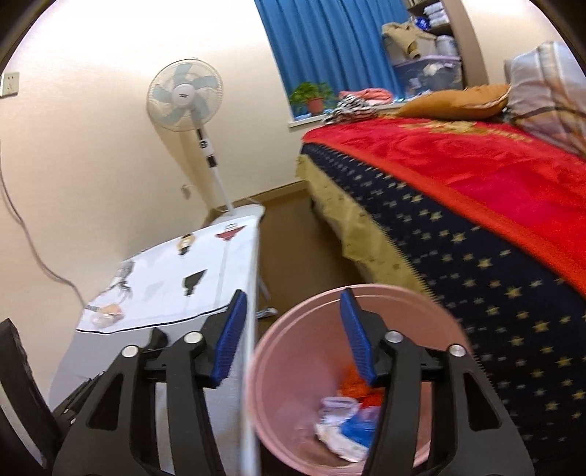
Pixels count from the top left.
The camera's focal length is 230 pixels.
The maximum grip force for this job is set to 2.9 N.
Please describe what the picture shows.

The picture shows a room seen from above a round, open container with a few items inside, with a bed on the right, a white surface on the left and black gripper fingers in the foreground.

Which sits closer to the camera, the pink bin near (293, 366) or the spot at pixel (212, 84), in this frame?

The pink bin near (293, 366)

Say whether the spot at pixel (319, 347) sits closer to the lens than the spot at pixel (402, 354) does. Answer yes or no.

No

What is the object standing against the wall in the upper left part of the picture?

It is a pedestal fan.

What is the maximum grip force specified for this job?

2.9 N

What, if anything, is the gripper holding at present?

The gripper is not holding anything.

